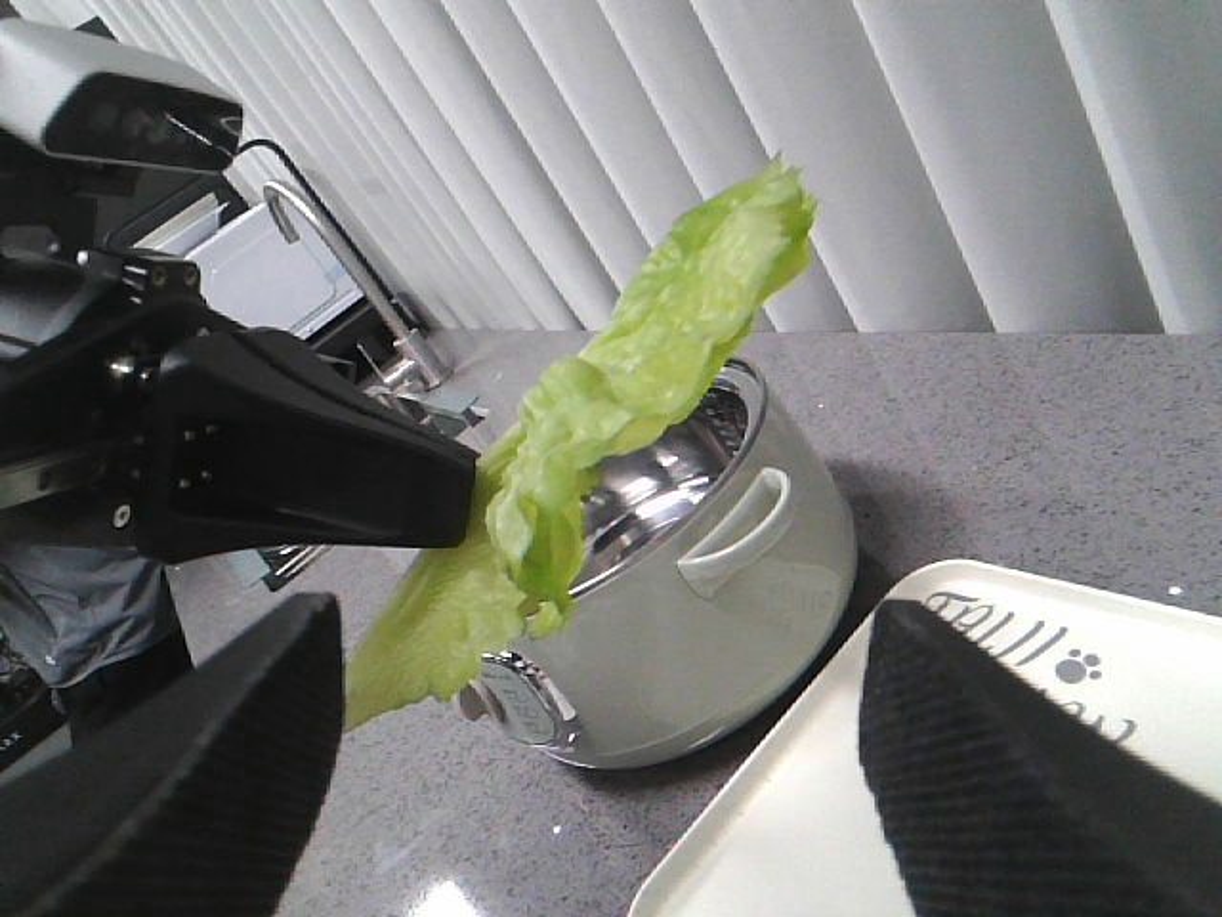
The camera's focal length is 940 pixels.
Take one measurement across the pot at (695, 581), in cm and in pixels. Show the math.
True size ~ 21.4 cm
Opposite edges: (582, 764), (792, 427)
Size in the image = sqrt((792 - 582)**2 + (764 - 427)**2) = 397 px
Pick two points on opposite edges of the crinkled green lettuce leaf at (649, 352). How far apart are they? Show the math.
True size ~ 14.4 cm
Opposite edges: (412, 702), (778, 163)
Size in the image = sqrt((778 - 412)**2 + (702 - 163)**2) = 652 px
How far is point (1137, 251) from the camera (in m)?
0.613
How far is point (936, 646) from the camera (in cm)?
10.2
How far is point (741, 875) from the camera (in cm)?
43.1
